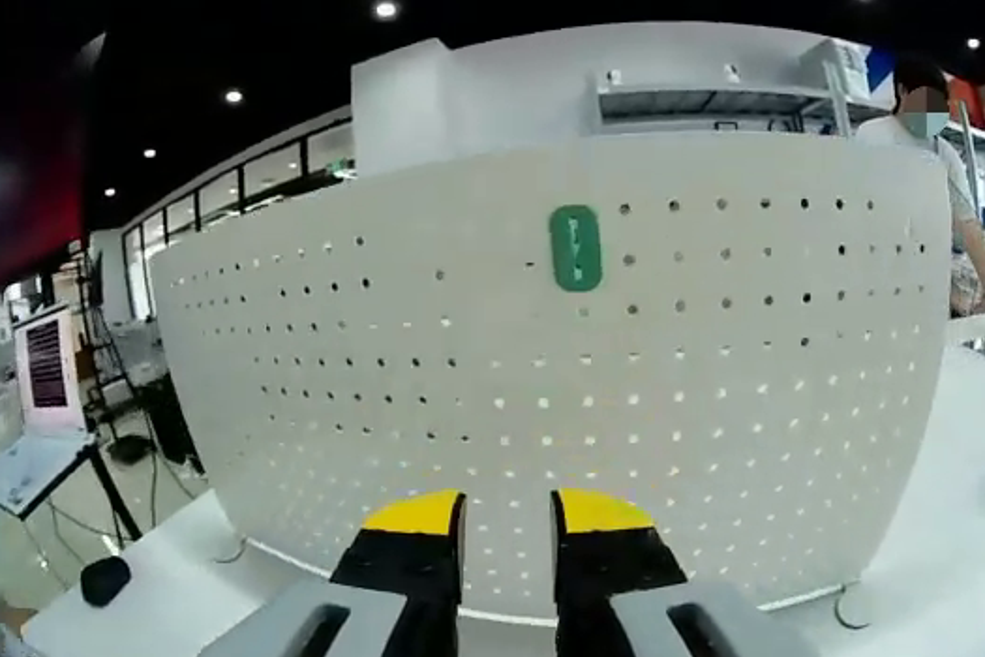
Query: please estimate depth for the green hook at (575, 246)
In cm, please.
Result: 20.0 centimetres.
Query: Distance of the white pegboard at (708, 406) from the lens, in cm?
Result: 20.0 centimetres.
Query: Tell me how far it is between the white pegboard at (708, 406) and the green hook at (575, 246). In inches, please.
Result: 4.6 inches.
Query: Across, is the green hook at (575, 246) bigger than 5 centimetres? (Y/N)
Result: N.
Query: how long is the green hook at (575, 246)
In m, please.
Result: 0.046 metres.
